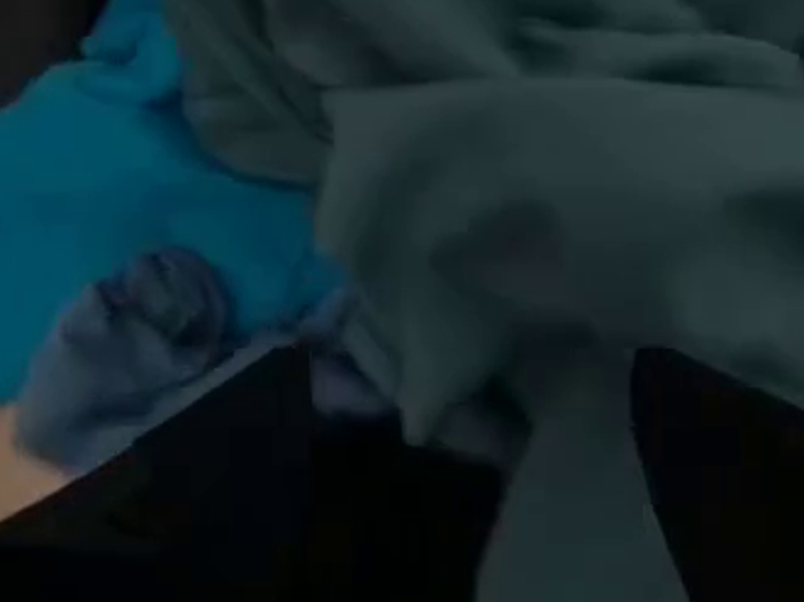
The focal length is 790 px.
Looking at this frame, how far are the fingertips from the grey-blue garment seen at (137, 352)? In inches, please. Format: JSON
=> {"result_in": 7.8}
